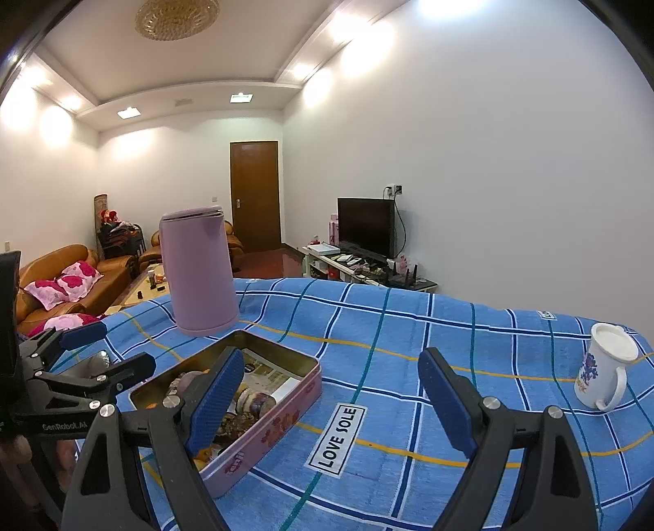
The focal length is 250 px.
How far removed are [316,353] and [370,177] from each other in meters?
1.991

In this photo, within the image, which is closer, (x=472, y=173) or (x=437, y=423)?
(x=437, y=423)

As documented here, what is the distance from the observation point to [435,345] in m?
0.351

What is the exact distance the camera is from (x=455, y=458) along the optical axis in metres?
0.180

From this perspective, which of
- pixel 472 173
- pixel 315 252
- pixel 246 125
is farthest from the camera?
pixel 246 125

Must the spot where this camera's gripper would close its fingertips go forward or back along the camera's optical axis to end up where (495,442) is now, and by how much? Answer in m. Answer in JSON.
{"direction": "back", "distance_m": 0.076}

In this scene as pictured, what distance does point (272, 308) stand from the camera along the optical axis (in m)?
0.475

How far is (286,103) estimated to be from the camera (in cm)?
352.8

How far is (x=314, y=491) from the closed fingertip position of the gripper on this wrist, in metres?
0.152

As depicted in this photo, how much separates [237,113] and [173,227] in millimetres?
4494

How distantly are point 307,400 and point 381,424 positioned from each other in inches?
3.43

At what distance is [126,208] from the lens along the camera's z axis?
10.026 feet

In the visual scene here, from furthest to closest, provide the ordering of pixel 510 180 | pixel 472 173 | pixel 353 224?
pixel 353 224, pixel 472 173, pixel 510 180

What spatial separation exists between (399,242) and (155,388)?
1844 mm

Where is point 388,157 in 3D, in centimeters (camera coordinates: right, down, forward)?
(46.6, -98.4, 177.7)

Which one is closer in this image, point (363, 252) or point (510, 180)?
point (510, 180)

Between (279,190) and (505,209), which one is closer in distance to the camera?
(505,209)

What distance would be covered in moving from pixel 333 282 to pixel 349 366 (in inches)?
7.58

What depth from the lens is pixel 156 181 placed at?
321.6 centimetres

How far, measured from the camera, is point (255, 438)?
7.36 inches

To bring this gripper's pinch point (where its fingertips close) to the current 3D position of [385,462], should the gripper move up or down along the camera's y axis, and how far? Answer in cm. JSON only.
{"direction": "down", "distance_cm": 13.6}

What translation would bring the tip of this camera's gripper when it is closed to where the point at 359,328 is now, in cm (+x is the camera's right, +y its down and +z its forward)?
(4.7, 3.8, 26.8)

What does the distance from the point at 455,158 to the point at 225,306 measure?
1478mm

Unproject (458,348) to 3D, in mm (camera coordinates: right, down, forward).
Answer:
(195, 102, 338)

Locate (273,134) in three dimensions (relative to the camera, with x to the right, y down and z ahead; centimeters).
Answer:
(-103.1, -268.2, 392.8)

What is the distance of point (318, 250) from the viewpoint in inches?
94.75

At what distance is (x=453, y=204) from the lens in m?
1.351
